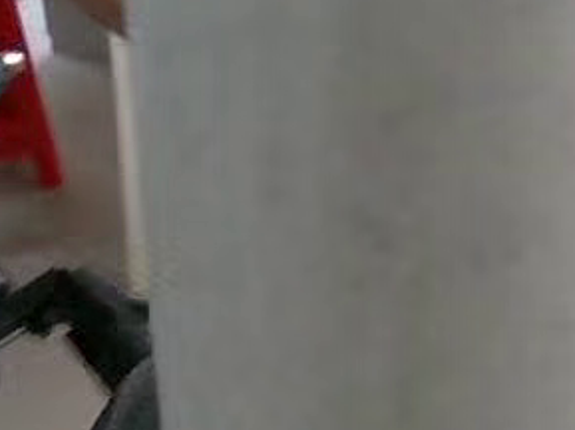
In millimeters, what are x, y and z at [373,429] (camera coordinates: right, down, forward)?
(6, 14, 53)

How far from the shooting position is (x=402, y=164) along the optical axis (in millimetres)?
50

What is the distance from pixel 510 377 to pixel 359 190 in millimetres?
16

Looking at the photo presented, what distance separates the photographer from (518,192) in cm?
5.1

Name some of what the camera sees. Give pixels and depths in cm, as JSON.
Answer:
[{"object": "leg", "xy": [426, 247], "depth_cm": 5.1}]

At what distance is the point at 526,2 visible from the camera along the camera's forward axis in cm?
4.8

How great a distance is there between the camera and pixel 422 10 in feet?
0.16

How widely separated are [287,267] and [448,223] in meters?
0.01

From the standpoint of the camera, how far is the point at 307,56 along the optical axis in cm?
5.0

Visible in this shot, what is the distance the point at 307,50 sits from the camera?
0.05 metres

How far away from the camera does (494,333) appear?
2.06 inches

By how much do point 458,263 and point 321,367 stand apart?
0.01 metres

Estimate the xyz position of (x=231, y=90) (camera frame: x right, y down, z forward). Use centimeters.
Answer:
(-0.4, -0.8, 5.3)

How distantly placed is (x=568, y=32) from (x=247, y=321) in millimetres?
28

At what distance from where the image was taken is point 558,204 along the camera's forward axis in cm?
5.1
